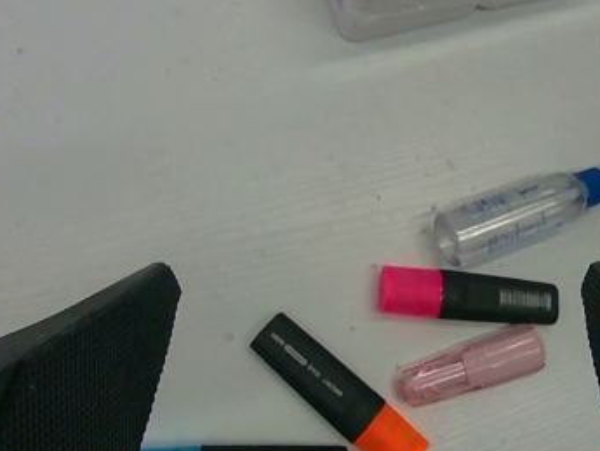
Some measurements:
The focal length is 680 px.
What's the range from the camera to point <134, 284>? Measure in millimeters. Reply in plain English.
Along the camera's viewing axis, point <134, 284> is 136mm out.
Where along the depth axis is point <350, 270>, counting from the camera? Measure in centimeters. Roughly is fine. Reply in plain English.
Point <350, 270> has a depth from the camera of 38cm.
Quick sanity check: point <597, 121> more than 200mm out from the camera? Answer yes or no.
yes
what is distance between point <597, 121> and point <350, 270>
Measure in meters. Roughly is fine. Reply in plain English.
The estimated distance from point <350, 270> to point <597, 121> is 0.19m.
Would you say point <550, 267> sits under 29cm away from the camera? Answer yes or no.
no
